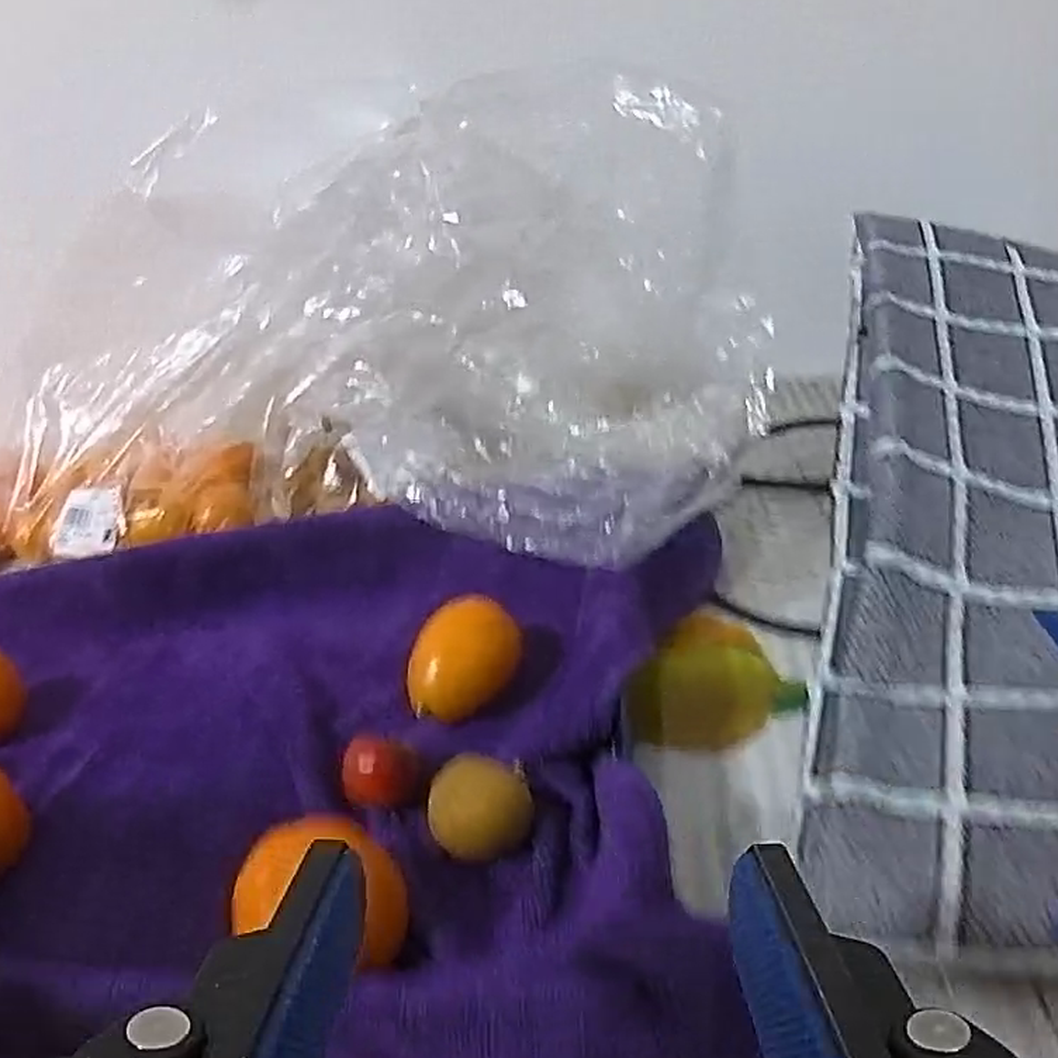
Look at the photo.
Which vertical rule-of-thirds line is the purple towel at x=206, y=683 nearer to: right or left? left
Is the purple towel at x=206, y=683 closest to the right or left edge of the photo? left
